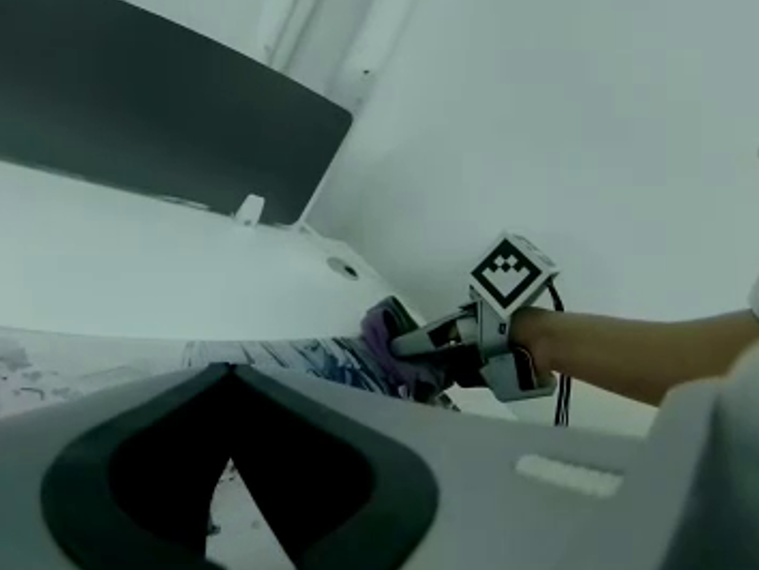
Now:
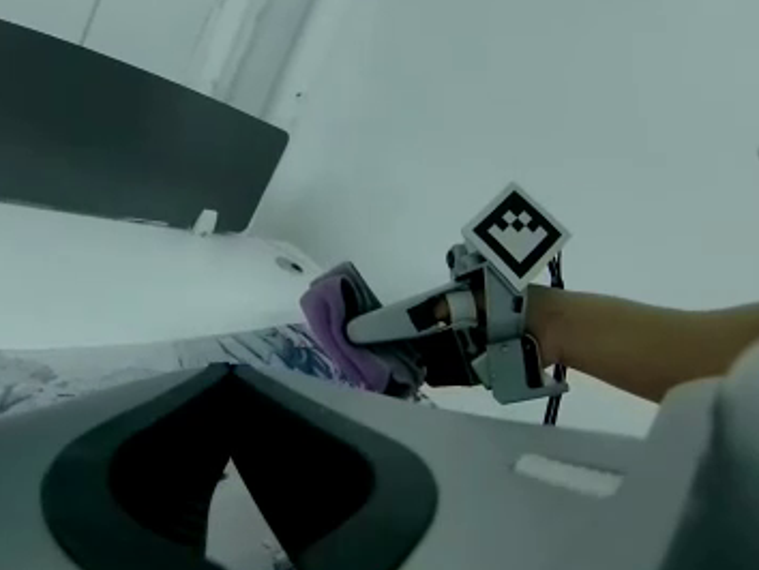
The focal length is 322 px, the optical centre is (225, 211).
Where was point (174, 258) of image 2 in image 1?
[210, 247]
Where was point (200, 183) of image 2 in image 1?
[249, 164]
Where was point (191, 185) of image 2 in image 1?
[239, 165]
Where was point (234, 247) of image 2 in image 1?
[281, 241]
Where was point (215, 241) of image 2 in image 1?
[260, 232]
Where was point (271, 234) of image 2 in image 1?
[325, 230]
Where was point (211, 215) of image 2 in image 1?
[257, 202]
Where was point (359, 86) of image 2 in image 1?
[436, 69]
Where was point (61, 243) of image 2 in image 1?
[82, 215]
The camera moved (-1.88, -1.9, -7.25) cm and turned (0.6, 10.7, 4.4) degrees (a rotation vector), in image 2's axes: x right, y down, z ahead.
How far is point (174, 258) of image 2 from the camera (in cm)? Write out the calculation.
In image 1: (210, 247)
Lens distortion: small
Corrected for the turn = (210, 247) rotated by (-0.6, -10.7, -4.4) degrees = (152, 255)
Parallax in x = 152 - 174 = -22 px
Pixels from centre = 152 - 225 = -73 px
Depth = (focal length * move right - pixels from centre * move ahead) / parallax = (322 * (-1.88) - (-73) * (-7.25)) / (-22) = (-605.36 - 529.25) / (-22) = -1134.61 / (-22) = 51.6 cm
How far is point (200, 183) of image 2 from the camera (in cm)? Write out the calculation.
In image 1: (249, 164)
Lens distortion: small
Corrected for the turn = (249, 164) rotated by (-0.6, -10.7, -4.4) degrees = (185, 168)
Parallax in x = 185 - 200 = -15 px
Pixels from centre = 185 - 225 = -40 px
Depth = (focal length * move right - pixels from centre * move ahead) / parallax = (322 * (-1.88) - (-40) * (-7.25)) / (-15) = (-605.36 - 290) / (-15) = -895.36 / (-15) = 59.7 cm
